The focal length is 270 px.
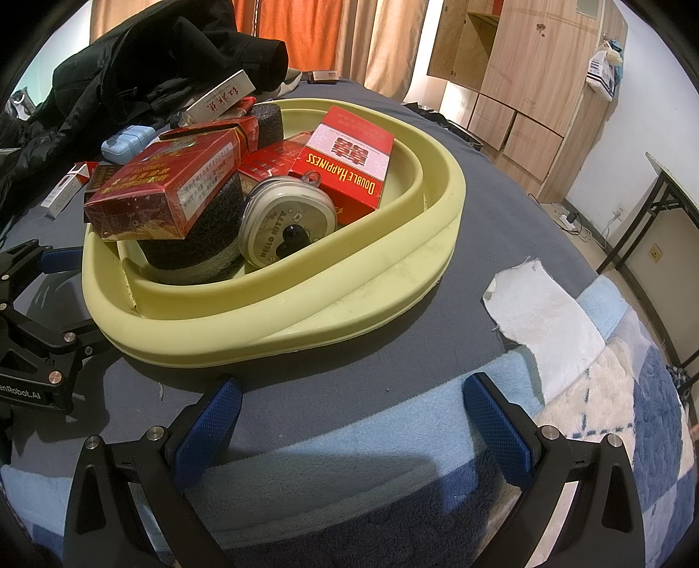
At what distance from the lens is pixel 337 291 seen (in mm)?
97

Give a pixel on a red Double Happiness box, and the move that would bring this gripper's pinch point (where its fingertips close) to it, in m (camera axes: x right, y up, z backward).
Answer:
(349,161), offset (-0.002, 0.118, -0.015)

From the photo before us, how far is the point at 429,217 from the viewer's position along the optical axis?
0.391 ft

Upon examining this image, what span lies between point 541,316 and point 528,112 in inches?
65.91

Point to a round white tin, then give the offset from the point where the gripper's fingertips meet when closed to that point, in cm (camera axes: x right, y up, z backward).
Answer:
(284,222), offset (-3.2, 7.3, 1.0)

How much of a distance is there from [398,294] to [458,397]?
56mm

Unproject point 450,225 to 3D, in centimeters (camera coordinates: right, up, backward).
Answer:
(4.9, 3.8, -12.5)

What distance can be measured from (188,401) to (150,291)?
54 mm

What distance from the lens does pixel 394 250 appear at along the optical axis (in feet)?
0.352

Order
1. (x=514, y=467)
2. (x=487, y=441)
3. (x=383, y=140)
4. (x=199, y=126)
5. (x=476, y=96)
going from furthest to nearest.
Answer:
(x=476, y=96)
(x=383, y=140)
(x=199, y=126)
(x=487, y=441)
(x=514, y=467)

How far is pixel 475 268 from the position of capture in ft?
0.547

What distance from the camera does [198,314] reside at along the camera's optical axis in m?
0.103

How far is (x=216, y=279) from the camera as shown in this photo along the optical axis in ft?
0.419

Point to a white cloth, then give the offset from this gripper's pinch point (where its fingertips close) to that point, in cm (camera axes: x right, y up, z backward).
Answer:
(545, 318), offset (12.0, 2.6, -0.8)

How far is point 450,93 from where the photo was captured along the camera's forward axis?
4.918ft

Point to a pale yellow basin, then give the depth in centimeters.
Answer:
(358, 279), 10.0 centimeters

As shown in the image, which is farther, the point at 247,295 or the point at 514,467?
the point at 247,295

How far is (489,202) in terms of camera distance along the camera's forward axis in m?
0.215

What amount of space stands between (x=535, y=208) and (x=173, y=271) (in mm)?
314

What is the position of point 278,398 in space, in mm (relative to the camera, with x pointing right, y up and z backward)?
(-31, -41, -108)

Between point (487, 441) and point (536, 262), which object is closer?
point (487, 441)
